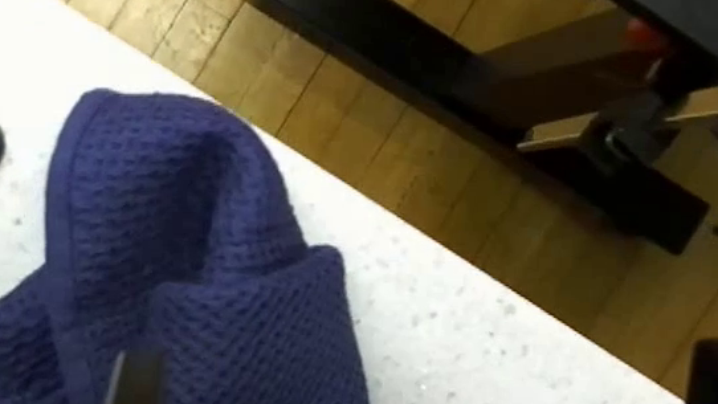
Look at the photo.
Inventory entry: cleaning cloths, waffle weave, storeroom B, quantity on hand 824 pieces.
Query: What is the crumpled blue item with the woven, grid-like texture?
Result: It is a waffle-weave cloth or towel.
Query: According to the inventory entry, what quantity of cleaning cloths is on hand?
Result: The inventory entry records 824 pieces on hand.
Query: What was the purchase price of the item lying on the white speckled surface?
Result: The purchase price cannot be determined from the photograph.
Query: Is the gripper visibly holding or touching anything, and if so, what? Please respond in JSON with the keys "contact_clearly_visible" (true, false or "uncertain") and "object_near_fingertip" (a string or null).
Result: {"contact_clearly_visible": "uncertain", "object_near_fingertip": "dark blue textured cloth"}
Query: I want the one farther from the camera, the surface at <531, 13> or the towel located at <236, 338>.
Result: surface at <531, 13>
